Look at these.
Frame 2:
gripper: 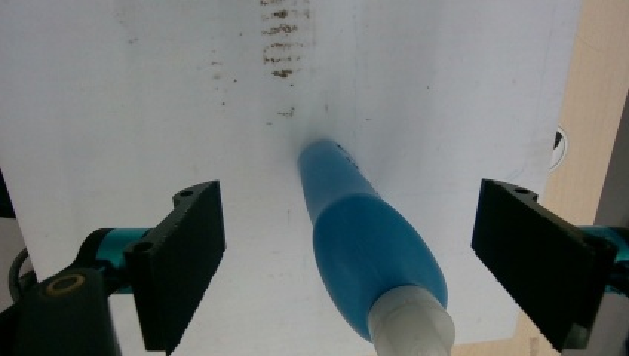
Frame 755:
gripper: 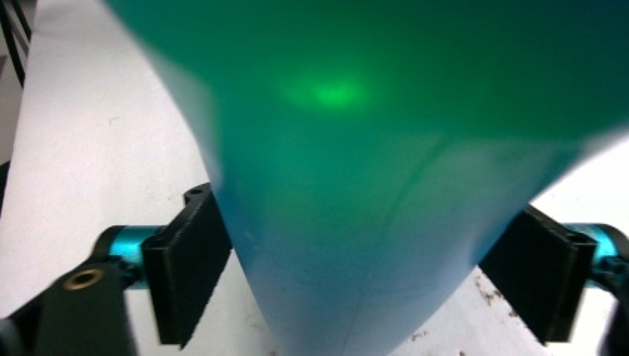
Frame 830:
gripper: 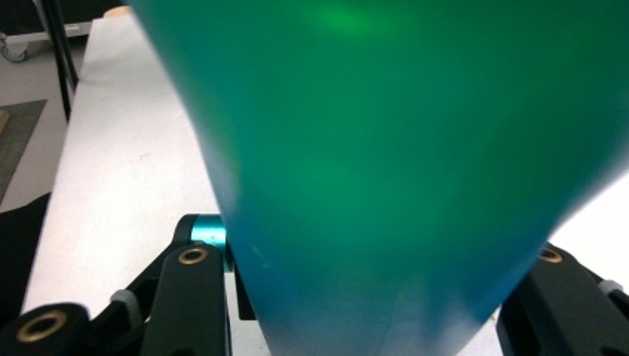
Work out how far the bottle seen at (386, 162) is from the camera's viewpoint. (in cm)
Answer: About 4.3 cm.
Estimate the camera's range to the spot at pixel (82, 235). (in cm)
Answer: About 19.7 cm.
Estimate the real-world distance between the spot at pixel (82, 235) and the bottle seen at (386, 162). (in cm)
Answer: About 22.0 cm.
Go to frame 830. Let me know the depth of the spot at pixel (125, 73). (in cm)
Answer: About 31.6 cm.
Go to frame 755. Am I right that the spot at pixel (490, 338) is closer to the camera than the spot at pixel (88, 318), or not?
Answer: No.
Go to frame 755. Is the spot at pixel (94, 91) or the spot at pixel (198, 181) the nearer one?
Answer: The spot at pixel (198, 181).
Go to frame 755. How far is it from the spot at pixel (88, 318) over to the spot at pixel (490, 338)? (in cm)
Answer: About 15.8 cm.
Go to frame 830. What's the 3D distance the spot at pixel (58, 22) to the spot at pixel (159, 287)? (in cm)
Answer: About 33.9 cm.
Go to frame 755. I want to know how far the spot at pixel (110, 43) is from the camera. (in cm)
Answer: About 26.7 cm.
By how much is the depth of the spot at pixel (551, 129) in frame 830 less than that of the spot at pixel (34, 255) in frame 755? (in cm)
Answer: 12.6 cm.
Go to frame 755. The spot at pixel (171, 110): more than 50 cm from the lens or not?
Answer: No.
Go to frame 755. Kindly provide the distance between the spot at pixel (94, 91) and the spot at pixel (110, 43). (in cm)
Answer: About 5.9 cm.
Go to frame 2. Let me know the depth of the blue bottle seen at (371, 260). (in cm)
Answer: About 13.9 cm.
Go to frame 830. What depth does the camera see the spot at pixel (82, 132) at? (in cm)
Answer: About 26.0 cm.
